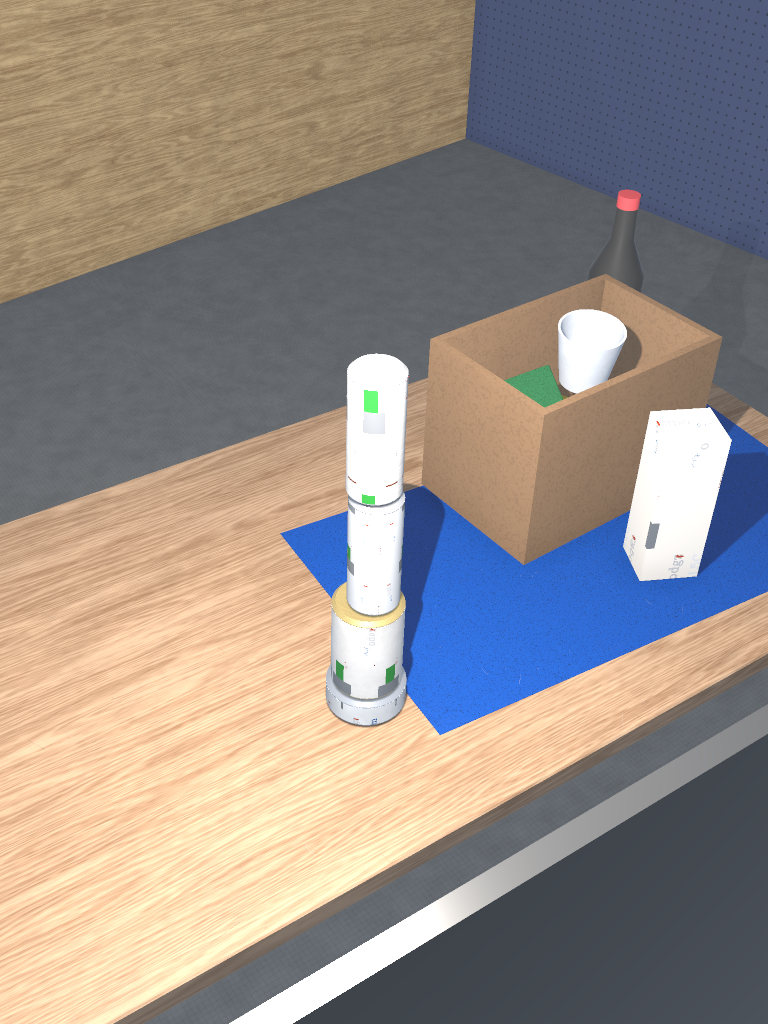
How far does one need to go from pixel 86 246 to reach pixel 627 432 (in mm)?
2763

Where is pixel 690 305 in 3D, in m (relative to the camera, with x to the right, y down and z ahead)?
(0.973, -0.655, 3.806)

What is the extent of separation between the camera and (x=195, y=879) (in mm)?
1104

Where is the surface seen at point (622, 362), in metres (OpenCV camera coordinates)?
(0.321, -0.201, 1.614)

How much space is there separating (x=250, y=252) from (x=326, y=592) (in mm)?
2786

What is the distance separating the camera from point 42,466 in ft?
9.97

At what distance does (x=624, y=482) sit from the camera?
1508mm

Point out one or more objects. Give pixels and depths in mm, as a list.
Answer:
- box (675, 492): 1365 mm
- cup (592, 335): 1519 mm

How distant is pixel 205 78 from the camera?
12.540ft

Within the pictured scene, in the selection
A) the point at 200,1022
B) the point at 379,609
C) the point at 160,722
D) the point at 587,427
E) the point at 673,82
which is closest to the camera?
the point at 379,609

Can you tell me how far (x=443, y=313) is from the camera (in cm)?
371.8

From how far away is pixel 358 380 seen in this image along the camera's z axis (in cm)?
101.5

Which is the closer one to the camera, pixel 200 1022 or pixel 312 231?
pixel 200 1022

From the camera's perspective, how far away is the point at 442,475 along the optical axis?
1.54 m

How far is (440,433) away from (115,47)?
2.56 meters

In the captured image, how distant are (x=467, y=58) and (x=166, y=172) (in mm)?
1427

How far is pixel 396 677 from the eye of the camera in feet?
4.05

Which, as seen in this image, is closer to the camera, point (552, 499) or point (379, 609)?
point (379, 609)
